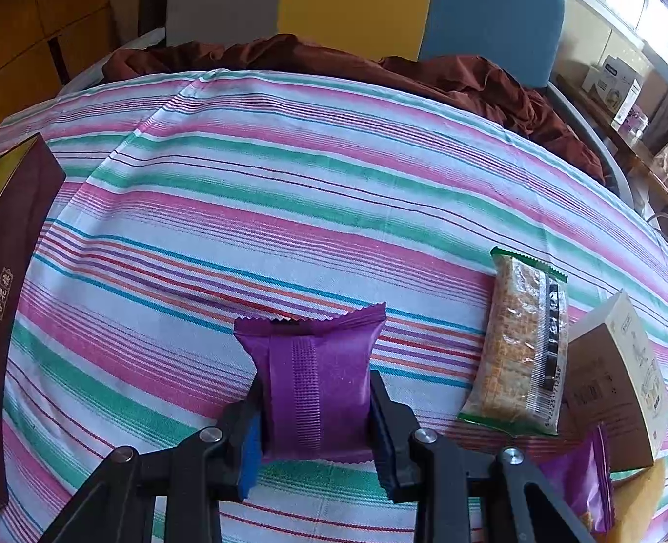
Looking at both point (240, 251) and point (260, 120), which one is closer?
point (240, 251)

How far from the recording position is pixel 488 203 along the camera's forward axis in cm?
20.0

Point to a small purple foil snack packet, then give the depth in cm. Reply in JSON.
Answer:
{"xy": [312, 387], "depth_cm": 9.3}

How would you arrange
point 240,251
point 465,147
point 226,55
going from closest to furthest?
1. point 240,251
2. point 465,147
3. point 226,55

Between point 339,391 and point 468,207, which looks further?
point 468,207

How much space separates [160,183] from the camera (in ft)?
0.571

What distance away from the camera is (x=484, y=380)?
11.7 centimetres

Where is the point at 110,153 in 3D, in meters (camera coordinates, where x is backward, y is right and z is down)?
(-0.192, -0.190, -0.109)

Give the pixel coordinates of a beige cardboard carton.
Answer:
(617,383)

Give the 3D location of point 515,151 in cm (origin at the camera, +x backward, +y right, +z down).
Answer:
(-25.5, 19.0, -13.0)

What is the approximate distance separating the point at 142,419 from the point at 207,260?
86mm

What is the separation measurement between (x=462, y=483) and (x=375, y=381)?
0.178 feet

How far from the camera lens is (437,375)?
0.130 metres

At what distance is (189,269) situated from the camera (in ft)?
0.469

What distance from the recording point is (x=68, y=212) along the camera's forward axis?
15.6cm

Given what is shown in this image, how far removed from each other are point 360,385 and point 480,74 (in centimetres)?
50.9

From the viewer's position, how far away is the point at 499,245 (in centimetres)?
18.2

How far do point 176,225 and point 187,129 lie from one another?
0.112 metres

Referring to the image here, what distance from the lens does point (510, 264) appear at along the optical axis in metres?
0.153
